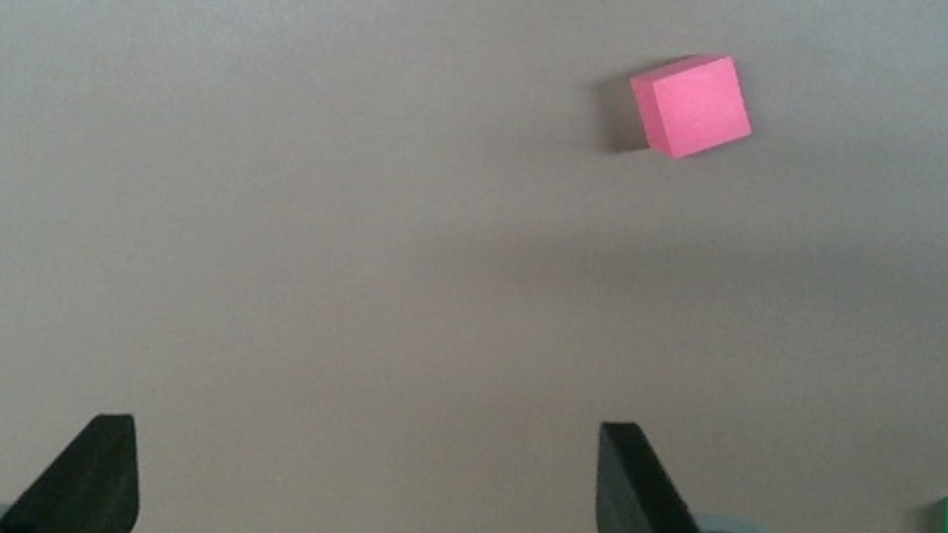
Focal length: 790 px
Input: To move the pink cube @ (687, 100) farther from the frame's centre, would a right or left pan of the camera help?
Output: Left.
Input: If the photo were rotated 360 degrees, which side would the pink cube @ (687, 100) end up on, right or left?
Output: Right.
